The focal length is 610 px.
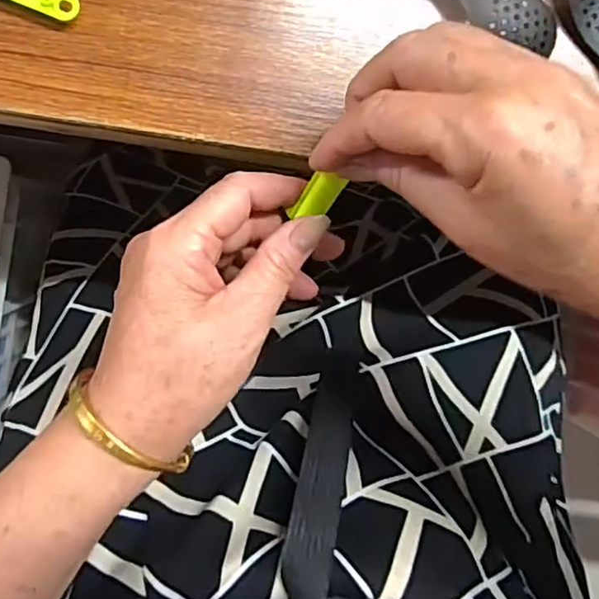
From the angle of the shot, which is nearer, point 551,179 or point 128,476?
point 551,179

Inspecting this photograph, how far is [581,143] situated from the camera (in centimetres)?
20.2

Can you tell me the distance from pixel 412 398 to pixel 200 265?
26.0cm

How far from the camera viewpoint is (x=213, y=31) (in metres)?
0.292

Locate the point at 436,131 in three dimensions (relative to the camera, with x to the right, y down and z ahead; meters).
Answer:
(0.046, -0.059, 0.208)

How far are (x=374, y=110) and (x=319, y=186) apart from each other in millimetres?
62

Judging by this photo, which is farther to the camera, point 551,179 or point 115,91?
point 115,91

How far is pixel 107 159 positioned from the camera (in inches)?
23.04

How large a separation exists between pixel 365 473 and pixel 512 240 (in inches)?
8.99

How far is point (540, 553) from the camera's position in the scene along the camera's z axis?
0.478 m

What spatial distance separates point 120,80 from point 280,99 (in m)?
0.084

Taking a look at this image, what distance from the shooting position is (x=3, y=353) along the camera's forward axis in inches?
23.92

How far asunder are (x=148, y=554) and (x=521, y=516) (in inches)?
10.38

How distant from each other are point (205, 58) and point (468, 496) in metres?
0.340

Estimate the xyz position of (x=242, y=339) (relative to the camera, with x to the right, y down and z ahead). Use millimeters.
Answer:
(-26, 14, 266)

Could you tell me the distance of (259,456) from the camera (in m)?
0.393

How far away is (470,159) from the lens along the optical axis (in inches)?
8.07

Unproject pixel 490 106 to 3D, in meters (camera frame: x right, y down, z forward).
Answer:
(0.062, -0.064, 0.199)

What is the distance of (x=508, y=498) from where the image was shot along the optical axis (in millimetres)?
485

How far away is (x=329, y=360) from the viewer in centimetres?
43.2
